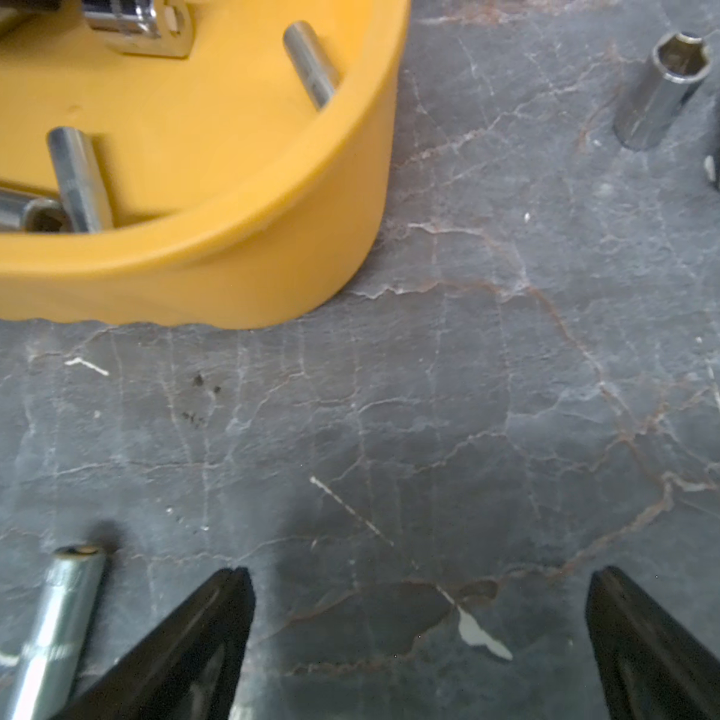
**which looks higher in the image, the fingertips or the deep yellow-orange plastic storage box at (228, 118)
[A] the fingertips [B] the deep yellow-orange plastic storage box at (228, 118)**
[B]

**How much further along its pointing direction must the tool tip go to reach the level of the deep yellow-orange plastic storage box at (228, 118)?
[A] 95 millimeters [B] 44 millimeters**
[A]

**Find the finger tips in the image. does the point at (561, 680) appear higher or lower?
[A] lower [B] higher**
[A]

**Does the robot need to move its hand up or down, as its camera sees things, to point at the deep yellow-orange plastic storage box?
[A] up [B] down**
[A]

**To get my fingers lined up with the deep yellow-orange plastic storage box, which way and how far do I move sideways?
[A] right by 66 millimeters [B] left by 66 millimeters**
[B]

